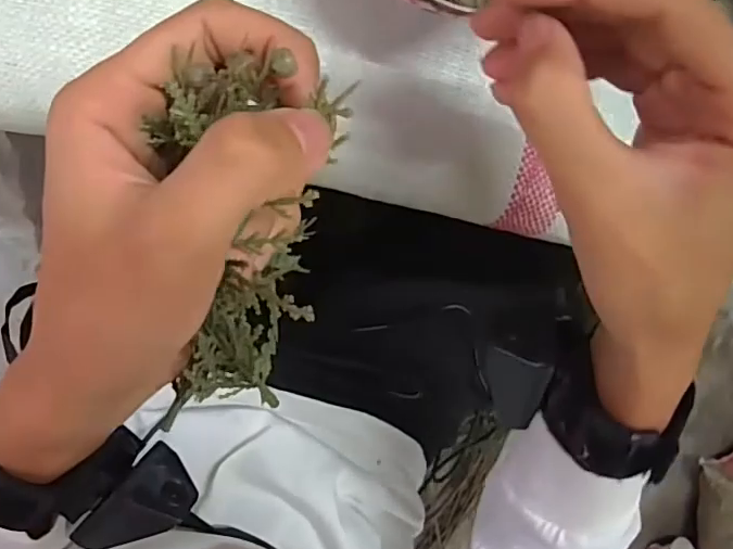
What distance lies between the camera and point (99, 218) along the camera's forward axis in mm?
161

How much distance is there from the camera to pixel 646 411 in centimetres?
23.1

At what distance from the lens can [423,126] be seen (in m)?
0.287

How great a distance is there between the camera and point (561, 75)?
16.2 cm

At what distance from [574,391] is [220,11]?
0.189 m

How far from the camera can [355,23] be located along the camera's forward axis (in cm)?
27.2

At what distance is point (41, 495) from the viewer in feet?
0.716

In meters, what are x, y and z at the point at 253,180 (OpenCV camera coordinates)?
(-0.024, -0.020, 0.142)

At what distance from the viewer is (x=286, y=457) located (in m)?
0.405

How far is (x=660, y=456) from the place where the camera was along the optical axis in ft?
0.778

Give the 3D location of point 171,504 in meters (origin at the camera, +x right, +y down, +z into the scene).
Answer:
(-0.070, 0.088, 0.235)

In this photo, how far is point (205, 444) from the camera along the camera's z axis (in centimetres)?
38.9

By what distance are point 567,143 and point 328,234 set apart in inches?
17.39

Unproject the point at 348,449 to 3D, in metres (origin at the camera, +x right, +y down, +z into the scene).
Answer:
(-0.009, 0.117, 0.443)
